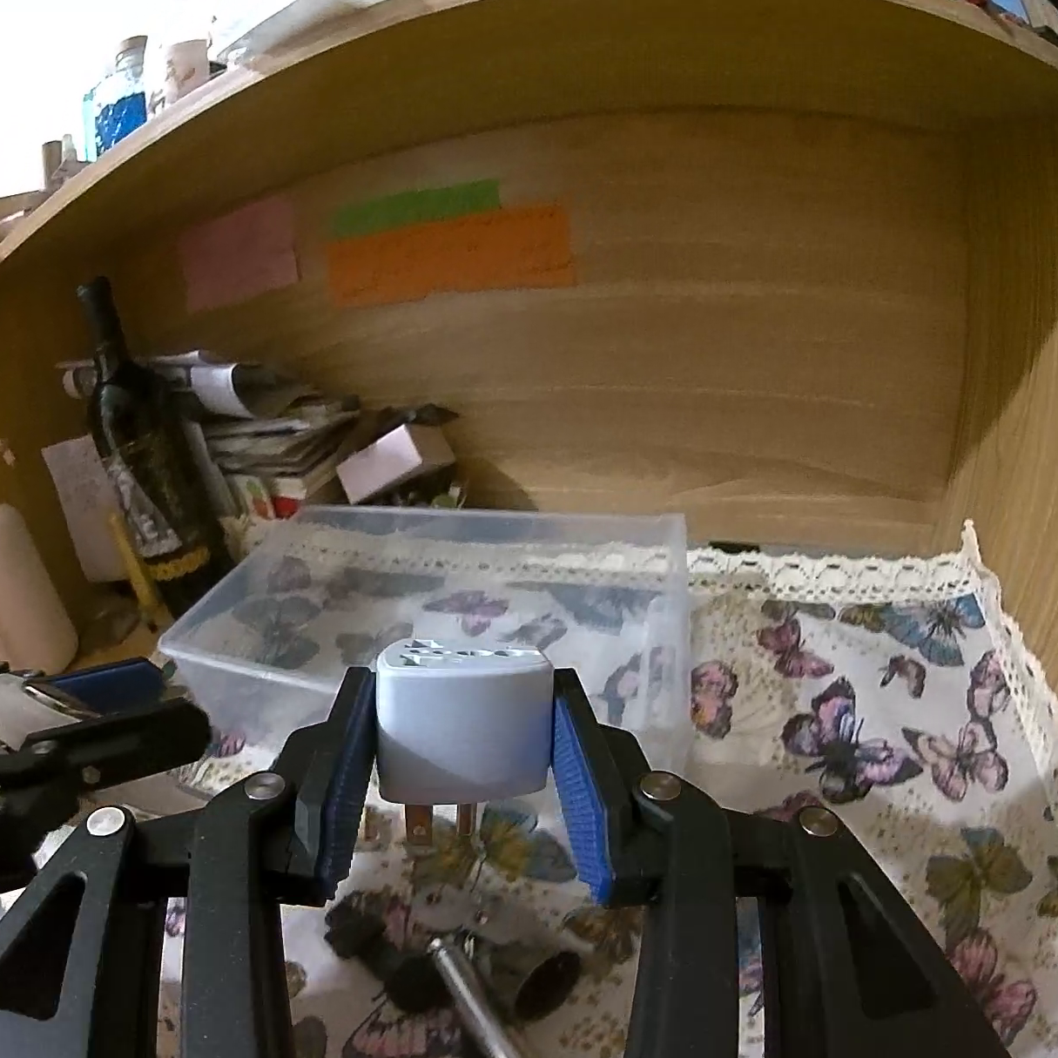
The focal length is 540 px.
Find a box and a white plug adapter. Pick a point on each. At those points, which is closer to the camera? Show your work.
Box: at (333, 584), depth ≈ 40.8 cm
White plug adapter: at (463, 710), depth ≈ 10.0 cm
Depths: 10.0 < 40.8
Closer: white plug adapter
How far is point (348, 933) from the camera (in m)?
0.181
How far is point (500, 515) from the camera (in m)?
0.321
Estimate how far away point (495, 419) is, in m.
0.431
